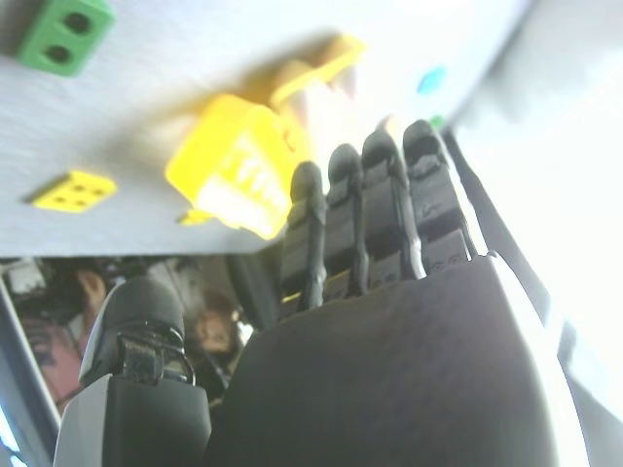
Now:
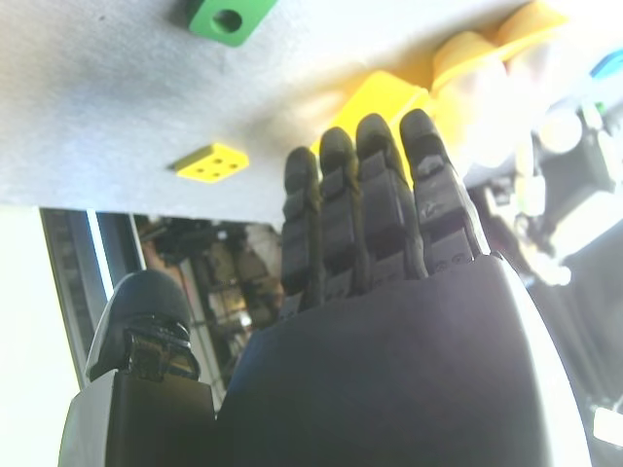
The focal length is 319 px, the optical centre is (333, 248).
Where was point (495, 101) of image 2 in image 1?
[324, 113]
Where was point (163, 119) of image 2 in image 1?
[7, 149]
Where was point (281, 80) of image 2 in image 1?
[129, 105]
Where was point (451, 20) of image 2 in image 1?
[275, 50]
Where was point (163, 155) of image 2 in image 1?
[14, 186]
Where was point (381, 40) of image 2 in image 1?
[217, 67]
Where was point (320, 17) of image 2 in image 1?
[152, 49]
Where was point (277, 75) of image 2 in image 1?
[124, 100]
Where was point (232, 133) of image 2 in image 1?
[89, 159]
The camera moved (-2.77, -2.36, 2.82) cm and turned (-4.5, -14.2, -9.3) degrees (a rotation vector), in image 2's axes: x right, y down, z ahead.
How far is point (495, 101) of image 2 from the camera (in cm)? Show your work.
In image 1: (324, 113)
Lens distortion: small
With the camera's turn undone = (324, 113) rotated by (4.5, 14.2, 9.3) degrees = (431, 84)
Disparity in x = 431 - 495 = -64 px
Pixels from centre = 431 - 333 = 98 px
Depth = (focal length * move right - pixels from centre * move ahead) / disparity = (319 * (-2.77) - 98 * 2.82) / (-64) = (-883.63 - 276.36) / (-64) = -1159.99 / (-64) = 18.1 cm
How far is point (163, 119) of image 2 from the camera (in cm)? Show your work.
In image 1: (7, 149)
Lens distortion: too large to triangulate
Depth ≈ 17.7 cm
